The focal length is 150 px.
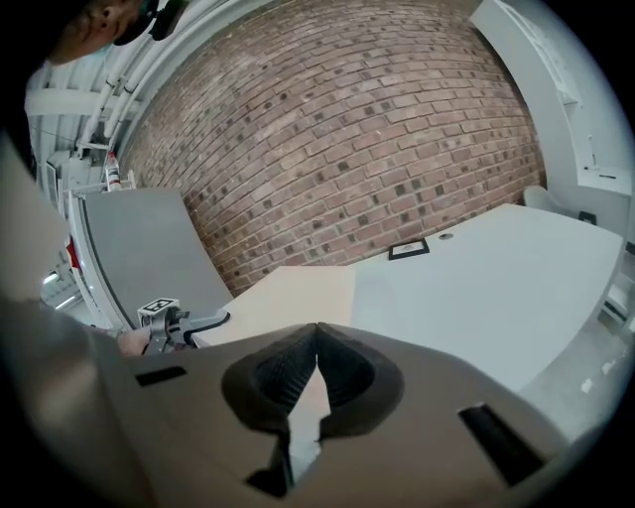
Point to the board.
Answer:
(288, 294)

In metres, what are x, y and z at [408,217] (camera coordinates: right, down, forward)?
(0.400, -0.152, 0.591)

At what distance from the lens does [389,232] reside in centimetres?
62.6

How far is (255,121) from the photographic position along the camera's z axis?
1.747ft

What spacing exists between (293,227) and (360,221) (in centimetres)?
30.4

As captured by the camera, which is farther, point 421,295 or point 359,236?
point 359,236

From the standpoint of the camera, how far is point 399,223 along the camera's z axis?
0.607 metres

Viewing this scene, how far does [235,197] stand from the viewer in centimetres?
66.9

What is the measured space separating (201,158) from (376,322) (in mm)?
1071

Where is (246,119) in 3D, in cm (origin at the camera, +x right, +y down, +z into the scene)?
(-33.3, -62.8, 53.2)

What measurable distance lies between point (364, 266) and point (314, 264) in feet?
0.795

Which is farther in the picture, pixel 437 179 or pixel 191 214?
pixel 191 214

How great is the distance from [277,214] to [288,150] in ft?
0.955

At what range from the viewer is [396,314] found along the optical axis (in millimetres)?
332

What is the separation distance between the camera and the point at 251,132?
552 millimetres

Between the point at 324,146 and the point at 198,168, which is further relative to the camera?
the point at 198,168

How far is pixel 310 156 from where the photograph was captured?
0.566 m

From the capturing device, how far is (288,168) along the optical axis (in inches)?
23.39
